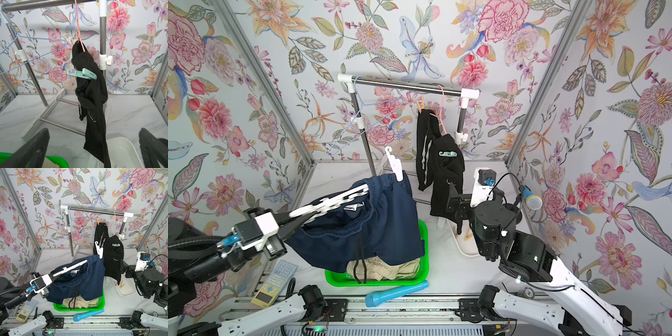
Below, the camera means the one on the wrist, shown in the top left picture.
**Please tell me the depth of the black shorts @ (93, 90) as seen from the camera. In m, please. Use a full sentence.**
The z-distance from the camera to the black shorts @ (93, 90) is 0.216m.

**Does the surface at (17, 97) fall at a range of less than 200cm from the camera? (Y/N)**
Y.

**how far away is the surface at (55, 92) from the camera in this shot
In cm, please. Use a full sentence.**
In this image, the depth of the surface at (55, 92) is roughly 87.3cm.

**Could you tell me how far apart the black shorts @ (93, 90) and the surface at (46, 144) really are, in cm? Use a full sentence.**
The segment joining the black shorts @ (93, 90) and the surface at (46, 144) has a length of 13.7cm.

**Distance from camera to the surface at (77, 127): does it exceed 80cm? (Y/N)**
N.

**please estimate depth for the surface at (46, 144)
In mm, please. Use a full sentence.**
The estimated depth of the surface at (46, 144) from the camera is 100mm.

